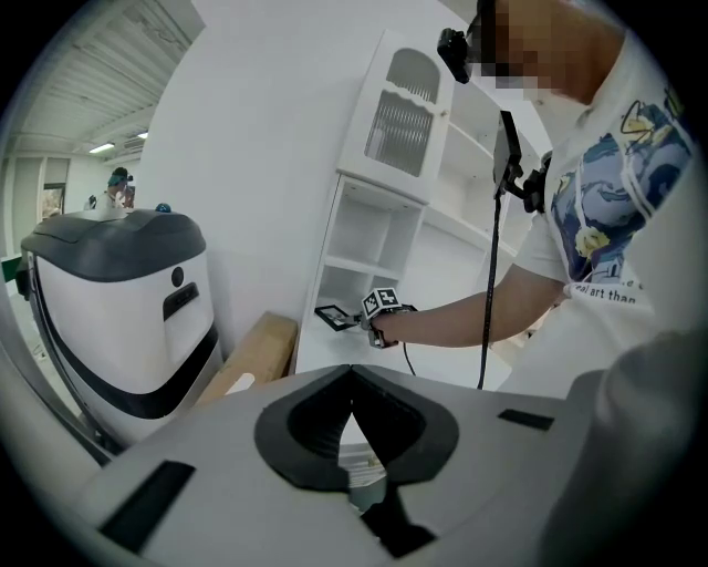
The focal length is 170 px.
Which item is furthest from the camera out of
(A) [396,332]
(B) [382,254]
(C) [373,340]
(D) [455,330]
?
(B) [382,254]

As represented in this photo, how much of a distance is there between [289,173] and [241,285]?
0.560m

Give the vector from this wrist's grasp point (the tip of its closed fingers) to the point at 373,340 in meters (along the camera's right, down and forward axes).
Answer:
(0.053, 0.110, 0.348)

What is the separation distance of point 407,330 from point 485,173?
0.803 m

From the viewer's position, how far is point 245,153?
543 millimetres

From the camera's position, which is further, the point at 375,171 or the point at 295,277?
the point at 295,277

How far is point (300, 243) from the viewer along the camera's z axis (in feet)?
2.291

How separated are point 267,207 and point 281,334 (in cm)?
53.9

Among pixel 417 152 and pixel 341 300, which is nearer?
pixel 417 152

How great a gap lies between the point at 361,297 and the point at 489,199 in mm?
776

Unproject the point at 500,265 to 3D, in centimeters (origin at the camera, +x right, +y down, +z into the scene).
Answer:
(85.4, -10.3, 77.1)

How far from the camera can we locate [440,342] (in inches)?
11.96

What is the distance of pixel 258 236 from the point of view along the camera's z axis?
670 millimetres

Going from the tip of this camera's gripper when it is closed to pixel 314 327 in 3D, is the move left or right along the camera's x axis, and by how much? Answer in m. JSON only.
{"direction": "left", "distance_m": 0.143}

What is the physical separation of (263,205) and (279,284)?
14.15 inches

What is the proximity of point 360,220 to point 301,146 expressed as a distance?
1.334 ft

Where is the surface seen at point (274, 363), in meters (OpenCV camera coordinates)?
(-0.249, 0.261, 0.483)

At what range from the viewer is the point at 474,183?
26.10 inches

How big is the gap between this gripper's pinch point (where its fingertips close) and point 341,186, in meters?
0.459

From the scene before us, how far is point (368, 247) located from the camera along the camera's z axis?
744mm

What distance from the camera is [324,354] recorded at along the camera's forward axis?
47.5 centimetres

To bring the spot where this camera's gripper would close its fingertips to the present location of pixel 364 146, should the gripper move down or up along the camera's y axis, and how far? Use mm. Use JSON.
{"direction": "up", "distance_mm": 432}

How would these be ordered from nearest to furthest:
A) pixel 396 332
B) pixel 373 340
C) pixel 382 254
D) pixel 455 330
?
pixel 455 330
pixel 396 332
pixel 373 340
pixel 382 254

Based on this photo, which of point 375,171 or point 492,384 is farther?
point 492,384

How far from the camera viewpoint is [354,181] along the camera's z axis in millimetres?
425

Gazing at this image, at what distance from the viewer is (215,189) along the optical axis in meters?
0.571

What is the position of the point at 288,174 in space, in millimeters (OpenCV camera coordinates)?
(-265, -453, 599)
